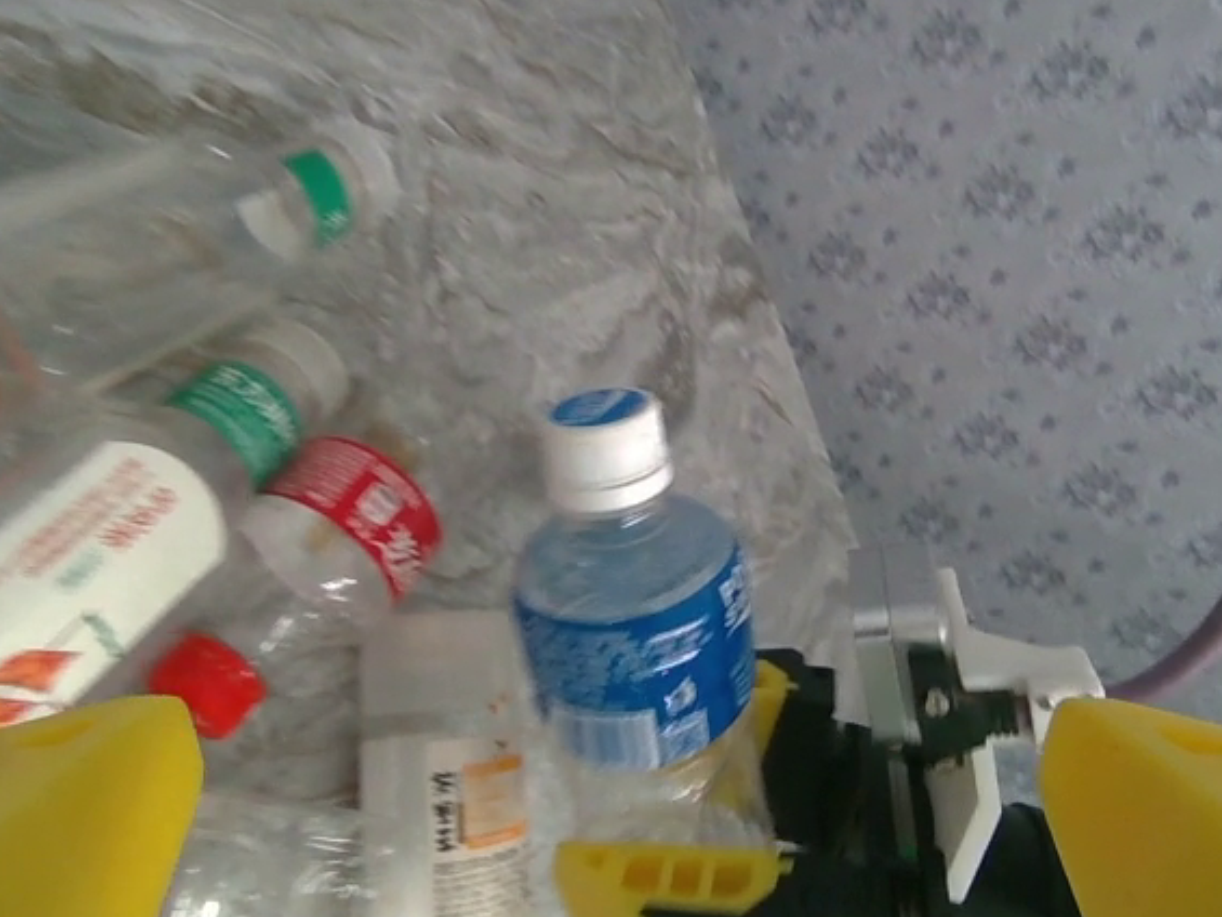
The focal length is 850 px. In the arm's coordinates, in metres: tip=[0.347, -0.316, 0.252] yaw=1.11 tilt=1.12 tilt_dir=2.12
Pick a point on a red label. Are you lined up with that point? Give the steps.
Red label: at (338, 479)
Where the gripper would land if lowered straight down: (12, 779)
Error right in the picture ≈ 0.056 m
Error up in the picture ≈ 0.092 m
Picture right, in the arm's axes = (cos(yaw), sin(yaw)) = (cos(1.11), sin(1.11)) = (0.445, 0.896)
Picture up, in the arm's axes = (-sin(yaw), cos(yaw)) = (-0.896, 0.445)
Move = error right · picture right + error up · picture up = 0.056 · (0.445, 0.896) + 0.092 · (-0.896, 0.445) = (-0.058, 0.091) m
Target = tip + move = (0.347, -0.316) + (-0.058, 0.091) = (0.289, -0.225) m
Distance to move = √((-0.058)² + 0.091²) = 0.108 m
Lined up (within 0.02 m)? 0.108 ≥ 0.02, so no
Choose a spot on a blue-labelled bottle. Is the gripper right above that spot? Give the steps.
Blue-labelled bottle: at (630, 600)
Where the gripper would land if lowered straight down: (12, 779)
Error right in the picture ≈ 0.077 m
Error up in the picture ≈ 0.040 m
Picture right, in the arm's axes = (cos(yaw), sin(yaw)) = (cos(1.11), sin(1.11)) = (0.445, 0.896)
Picture up, in the arm's axes = (-sin(yaw), cos(yaw)) = (-0.896, 0.445)
Move = error right · picture right + error up · picture up = 0.077 · (0.445, 0.896) + 0.040 · (-0.896, 0.445) = (-0.002, 0.087) m
Target = tip + move = (0.347, -0.316) + (-0.002, 0.087) = (0.345, -0.229) m
Distance to move = √((-0.002)² + 0.087²) = 0.087 m
Lined up (within 0.02 m)? 0.087 ≥ 0.02, so no
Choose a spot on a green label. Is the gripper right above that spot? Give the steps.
Green label: at (232, 394)
Where the gripper would land if lowered straight down: (12, 779)
Error right in the picture ≈ 0.020 m
Error up in the picture ≈ 0.111 m
Picture right, in the arm's axes = (cos(yaw), sin(yaw)) = (cos(1.11), sin(1.11)) = (0.445, 0.896)
Picture up, in the arm's axes = (-sin(yaw), cos(yaw)) = (-0.896, 0.445)
Move = error right · picture right + error up · picture up = 0.020 · (0.445, 0.896) + 0.111 · (-0.896, 0.445) = (-0.091, 0.067) m
Target = tip + move = (0.347, -0.316) + (-0.091, 0.067) = (0.256, -0.249) m
Distance to move = √((-0.091)² + 0.067²) = 0.113 m
Lined up (within 0.02 m)? 0.113 ≥ 0.02, so no
